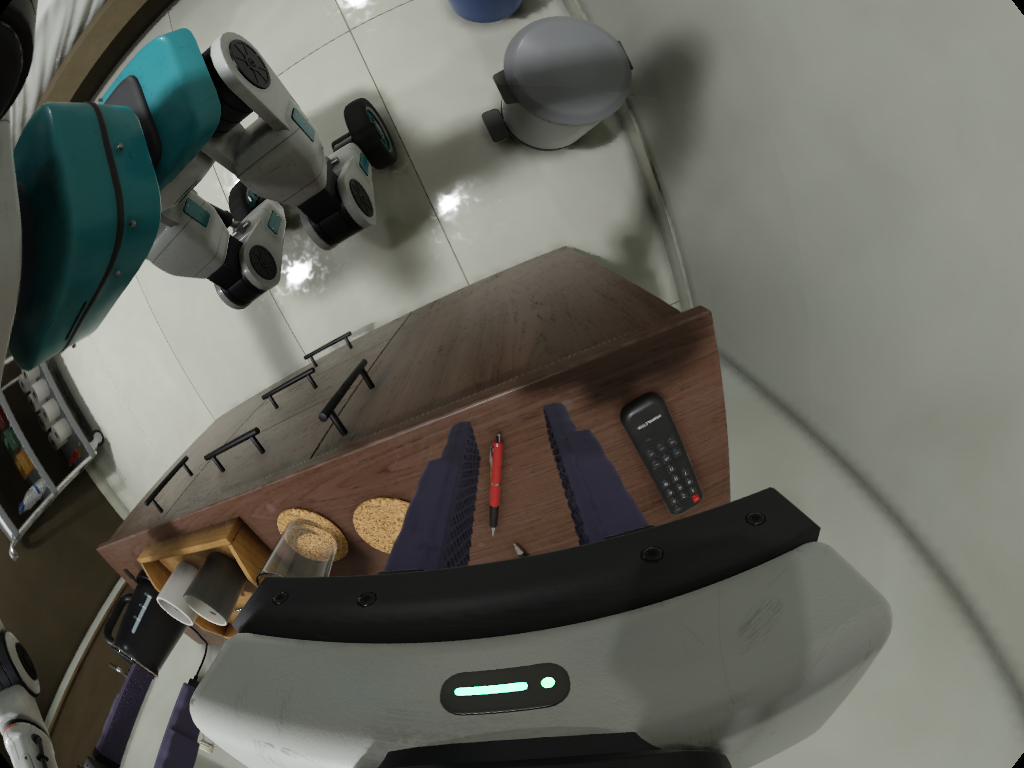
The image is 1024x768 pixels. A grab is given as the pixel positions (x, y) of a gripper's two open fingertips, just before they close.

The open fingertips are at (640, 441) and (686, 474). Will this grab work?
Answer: No

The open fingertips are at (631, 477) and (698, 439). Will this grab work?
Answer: Yes

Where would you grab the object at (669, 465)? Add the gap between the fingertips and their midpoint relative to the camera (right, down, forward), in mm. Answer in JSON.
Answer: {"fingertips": [[637, 472], [691, 441]], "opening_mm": 66, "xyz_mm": [160, 77, 372]}

